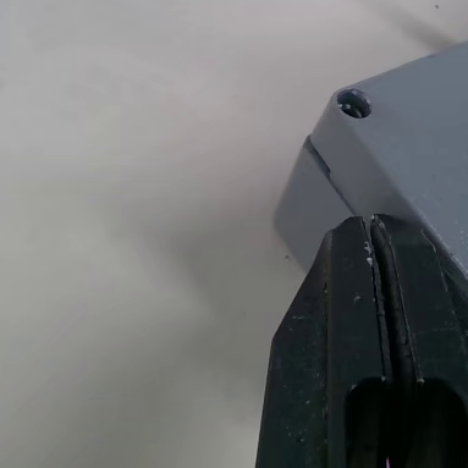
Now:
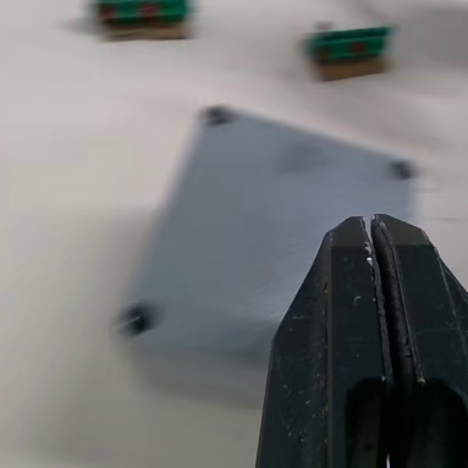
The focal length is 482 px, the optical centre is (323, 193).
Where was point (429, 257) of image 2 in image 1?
on the gripper
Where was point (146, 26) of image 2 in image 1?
out of view
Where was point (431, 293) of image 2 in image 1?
on the gripper
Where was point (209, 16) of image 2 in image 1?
out of view
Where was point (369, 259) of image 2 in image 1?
on the gripper
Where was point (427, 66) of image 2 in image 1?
out of view
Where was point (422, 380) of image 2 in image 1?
on the gripper
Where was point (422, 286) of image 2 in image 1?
on the gripper
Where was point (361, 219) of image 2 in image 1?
on the gripper
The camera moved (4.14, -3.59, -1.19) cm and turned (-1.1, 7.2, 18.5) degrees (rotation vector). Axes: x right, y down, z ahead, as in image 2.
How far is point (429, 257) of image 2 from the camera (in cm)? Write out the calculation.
Same point in image 1: it moves with the camera, so can't triangulate
Depth ≈ 7.4 cm
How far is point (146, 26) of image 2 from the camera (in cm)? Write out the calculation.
Same point in image 1: out of view, so can't triangulate
Depth ≈ 22.7 cm
